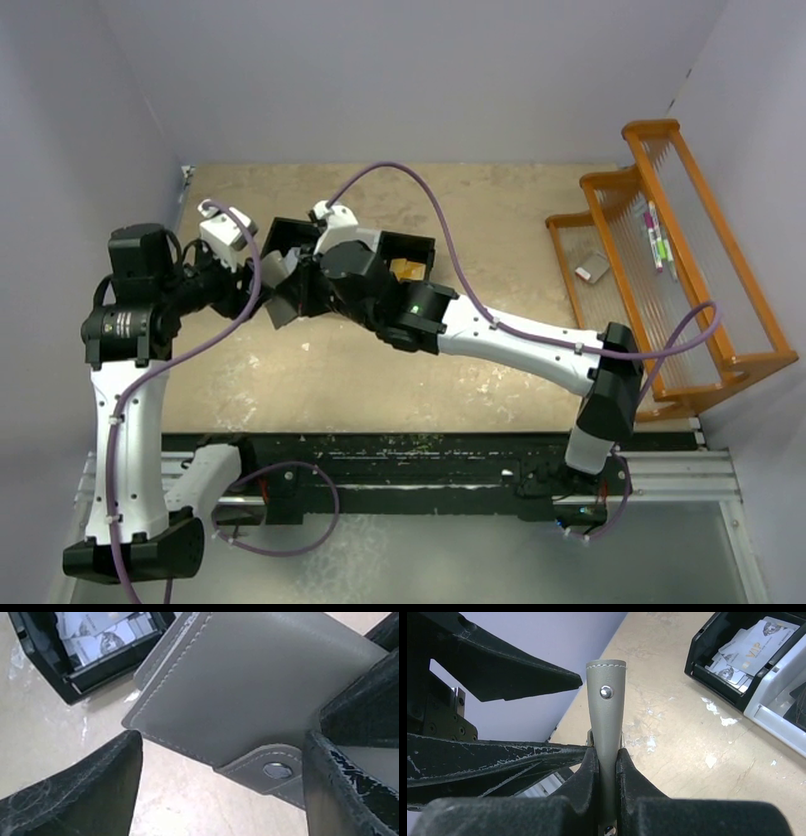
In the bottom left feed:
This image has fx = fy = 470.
Operator: How far apart are the jaw tips and the card holder near (x=243, y=674)? Roughly is fine.
Robot: 1 inch.
